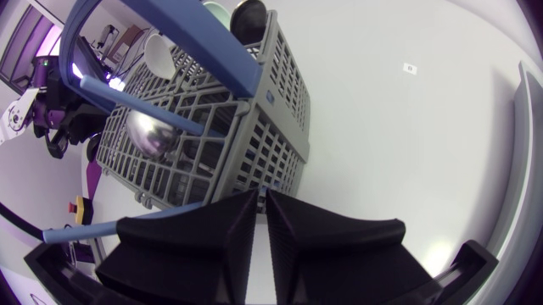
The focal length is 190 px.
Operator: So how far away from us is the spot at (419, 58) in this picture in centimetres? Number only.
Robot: 16.5
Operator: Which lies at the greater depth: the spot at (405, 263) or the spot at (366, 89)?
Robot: spot at (366, 89)
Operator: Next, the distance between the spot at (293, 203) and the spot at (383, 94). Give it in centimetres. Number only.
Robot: 17.4
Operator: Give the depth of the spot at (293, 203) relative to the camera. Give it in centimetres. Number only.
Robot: 7.5
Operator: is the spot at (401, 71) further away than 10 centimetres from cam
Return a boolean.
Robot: True
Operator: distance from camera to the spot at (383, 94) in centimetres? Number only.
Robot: 17.6
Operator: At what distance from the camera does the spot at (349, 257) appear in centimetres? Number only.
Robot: 3.8
